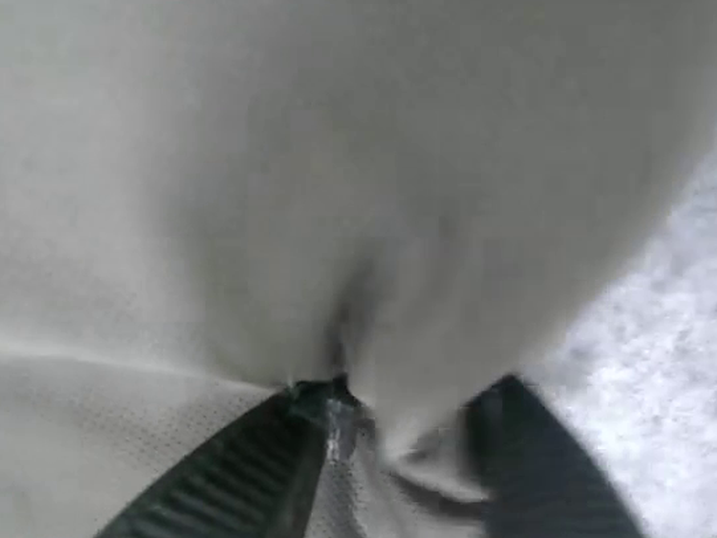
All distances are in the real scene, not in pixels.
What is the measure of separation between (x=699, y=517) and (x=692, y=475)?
34 millimetres

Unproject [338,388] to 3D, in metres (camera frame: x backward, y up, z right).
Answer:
(-0.127, -0.026, -0.004)

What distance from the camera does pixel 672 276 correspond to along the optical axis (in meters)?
0.113

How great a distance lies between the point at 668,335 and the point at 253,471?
0.290ft

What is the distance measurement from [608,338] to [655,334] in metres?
0.010

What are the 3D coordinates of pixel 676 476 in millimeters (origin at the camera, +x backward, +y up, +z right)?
(-167, -60, 92)

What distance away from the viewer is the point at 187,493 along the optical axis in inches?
3.56

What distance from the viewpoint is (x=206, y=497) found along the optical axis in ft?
0.296

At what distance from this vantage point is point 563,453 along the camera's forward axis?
0.322ft

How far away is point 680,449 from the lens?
6.21 inches

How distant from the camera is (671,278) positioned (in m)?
0.114

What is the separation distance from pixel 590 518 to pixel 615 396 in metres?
0.059

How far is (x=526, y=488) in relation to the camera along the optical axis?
0.091 metres

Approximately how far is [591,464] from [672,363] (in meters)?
0.049

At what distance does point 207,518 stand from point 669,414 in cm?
11.5

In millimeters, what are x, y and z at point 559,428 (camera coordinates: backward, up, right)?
(-105, -29, 36)

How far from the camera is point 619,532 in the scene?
0.081 meters

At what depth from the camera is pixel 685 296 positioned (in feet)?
0.382
